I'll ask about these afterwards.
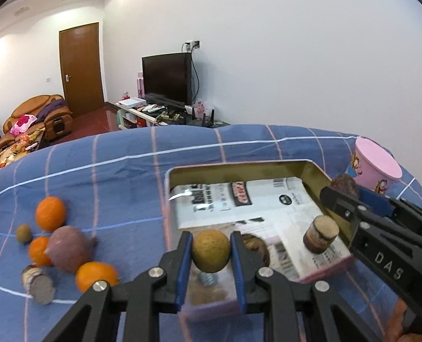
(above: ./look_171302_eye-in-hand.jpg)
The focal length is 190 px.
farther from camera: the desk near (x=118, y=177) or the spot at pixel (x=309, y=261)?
desk near (x=118, y=177)
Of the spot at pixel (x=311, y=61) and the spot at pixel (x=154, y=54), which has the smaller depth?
spot at pixel (x=311, y=61)
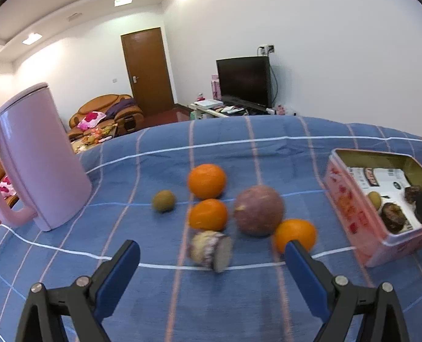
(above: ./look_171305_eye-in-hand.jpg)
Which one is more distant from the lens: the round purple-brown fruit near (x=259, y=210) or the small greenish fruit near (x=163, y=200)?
small greenish fruit
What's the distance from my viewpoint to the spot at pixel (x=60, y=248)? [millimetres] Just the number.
175
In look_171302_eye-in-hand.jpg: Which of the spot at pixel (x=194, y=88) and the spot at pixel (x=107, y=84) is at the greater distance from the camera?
spot at pixel (x=107, y=84)
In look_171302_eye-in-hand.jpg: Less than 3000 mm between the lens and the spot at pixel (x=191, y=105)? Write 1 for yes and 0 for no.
1
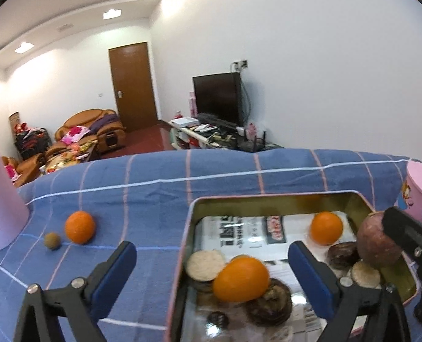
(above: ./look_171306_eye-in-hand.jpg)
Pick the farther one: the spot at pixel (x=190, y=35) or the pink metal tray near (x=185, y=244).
spot at pixel (x=190, y=35)
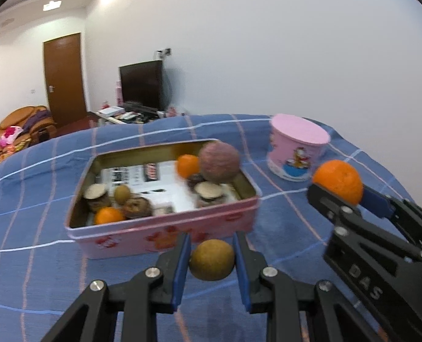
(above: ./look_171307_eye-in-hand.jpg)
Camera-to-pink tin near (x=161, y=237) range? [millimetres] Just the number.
164
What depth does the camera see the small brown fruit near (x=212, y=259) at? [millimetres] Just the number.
93
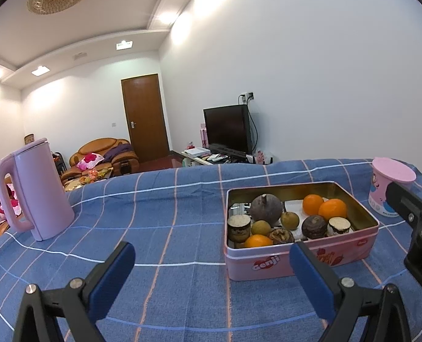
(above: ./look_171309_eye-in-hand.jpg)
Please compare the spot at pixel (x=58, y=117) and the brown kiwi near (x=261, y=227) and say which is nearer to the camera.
brown kiwi near (x=261, y=227)
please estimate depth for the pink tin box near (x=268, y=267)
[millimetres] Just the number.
171
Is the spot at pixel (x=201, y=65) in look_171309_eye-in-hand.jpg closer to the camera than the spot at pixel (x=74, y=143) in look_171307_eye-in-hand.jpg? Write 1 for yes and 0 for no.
0
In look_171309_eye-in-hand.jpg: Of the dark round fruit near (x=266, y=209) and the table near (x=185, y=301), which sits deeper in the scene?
dark round fruit
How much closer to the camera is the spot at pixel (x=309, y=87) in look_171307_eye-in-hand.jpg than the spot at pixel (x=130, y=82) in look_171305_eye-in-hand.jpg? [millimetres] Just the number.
2675
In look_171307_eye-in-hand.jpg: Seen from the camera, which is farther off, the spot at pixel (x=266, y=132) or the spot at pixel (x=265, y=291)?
spot at pixel (x=266, y=132)
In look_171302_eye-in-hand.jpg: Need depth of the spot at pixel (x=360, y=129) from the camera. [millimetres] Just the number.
720
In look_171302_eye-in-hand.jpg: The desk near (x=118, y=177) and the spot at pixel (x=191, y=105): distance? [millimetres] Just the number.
1400
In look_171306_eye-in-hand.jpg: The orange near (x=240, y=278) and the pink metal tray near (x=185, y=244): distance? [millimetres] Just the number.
53
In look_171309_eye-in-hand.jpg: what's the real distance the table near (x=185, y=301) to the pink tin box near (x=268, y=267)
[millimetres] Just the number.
95
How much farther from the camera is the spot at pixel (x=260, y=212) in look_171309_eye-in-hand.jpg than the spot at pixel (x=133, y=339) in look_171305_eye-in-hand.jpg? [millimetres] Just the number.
166
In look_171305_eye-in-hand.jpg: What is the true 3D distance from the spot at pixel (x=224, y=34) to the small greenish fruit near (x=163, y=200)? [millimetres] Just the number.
2225
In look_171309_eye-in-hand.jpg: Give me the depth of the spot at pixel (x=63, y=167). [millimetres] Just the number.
3118
